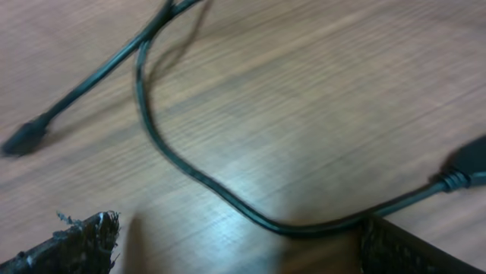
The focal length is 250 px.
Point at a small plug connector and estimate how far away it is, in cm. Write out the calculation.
Location: (24, 141)
Edge pixels: (17, 129), (35, 147)
Span in pixels = √((35 - 17)² + (147 - 129)²) = 25 px
Physical span ≈ 1.3 cm
Distance from the camera = focal length · physical span / span in pixels = 250 · 1.3 / 25 = 13.0 cm
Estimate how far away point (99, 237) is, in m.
0.081
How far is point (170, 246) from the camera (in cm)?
10.4
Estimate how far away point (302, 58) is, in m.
0.127
